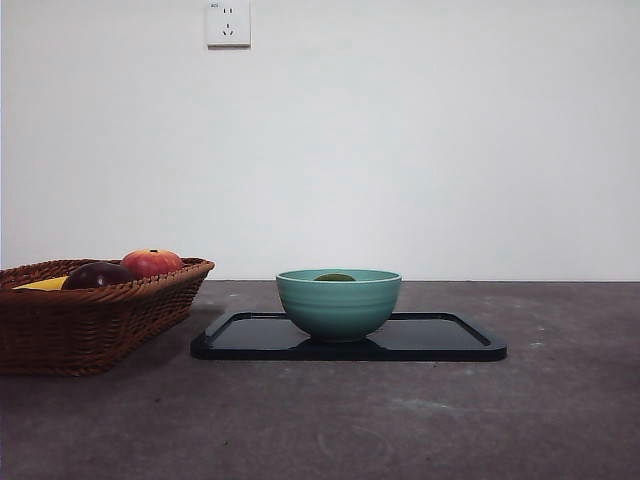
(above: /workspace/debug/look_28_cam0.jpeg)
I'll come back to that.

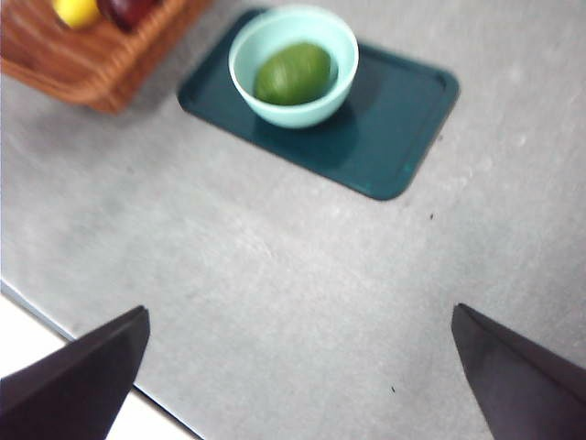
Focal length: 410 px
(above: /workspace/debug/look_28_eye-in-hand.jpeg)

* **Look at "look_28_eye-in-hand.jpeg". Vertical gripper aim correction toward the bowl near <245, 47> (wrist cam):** up
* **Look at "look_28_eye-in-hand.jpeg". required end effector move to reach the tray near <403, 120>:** 4.0 inches right; 0.6 inches up; 12.4 inches forward
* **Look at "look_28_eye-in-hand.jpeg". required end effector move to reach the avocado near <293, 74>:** 0.3 inches left; 2.3 inches up; 11.8 inches forward
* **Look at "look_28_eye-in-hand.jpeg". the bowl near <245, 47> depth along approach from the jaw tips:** 12.8 inches
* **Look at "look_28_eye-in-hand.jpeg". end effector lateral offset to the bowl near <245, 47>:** 2.1 inches left
